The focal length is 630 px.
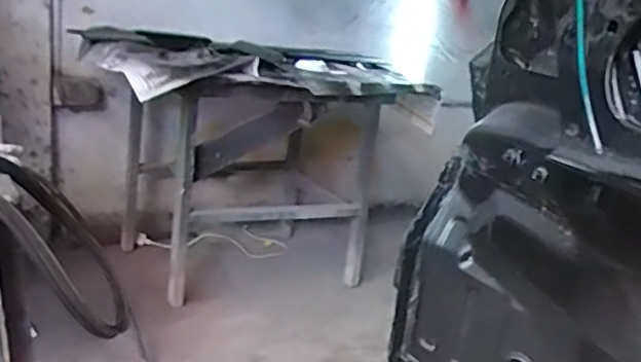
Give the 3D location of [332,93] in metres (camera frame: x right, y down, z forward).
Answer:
(0.031, -0.227, 1.619)

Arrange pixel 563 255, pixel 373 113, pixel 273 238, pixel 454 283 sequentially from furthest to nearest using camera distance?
pixel 273 238
pixel 373 113
pixel 454 283
pixel 563 255

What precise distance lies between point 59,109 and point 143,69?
2.083 feet

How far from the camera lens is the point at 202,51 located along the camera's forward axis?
5.295ft

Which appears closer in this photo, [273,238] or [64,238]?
[64,238]

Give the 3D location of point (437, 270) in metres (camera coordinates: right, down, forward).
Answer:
(0.133, 0.103, 0.716)

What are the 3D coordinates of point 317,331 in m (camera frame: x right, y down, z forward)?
(-0.007, 0.404, 1.680)

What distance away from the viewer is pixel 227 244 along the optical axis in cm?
206.8

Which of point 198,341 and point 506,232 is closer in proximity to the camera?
point 506,232

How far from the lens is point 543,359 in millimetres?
587

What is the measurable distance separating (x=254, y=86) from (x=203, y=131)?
171 millimetres

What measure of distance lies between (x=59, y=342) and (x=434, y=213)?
3.291 feet

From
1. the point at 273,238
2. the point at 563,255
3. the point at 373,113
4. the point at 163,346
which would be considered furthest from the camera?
the point at 273,238

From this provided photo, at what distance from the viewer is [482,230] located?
0.660m

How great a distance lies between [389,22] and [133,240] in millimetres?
1290

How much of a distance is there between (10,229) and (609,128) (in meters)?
0.969

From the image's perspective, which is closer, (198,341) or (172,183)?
(198,341)

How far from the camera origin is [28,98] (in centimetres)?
179.4

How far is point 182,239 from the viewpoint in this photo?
5.403 ft

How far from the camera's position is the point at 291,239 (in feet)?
7.192

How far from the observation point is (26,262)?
1172 millimetres

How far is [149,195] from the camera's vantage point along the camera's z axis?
1.994m

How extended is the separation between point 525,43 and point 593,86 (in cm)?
25.6
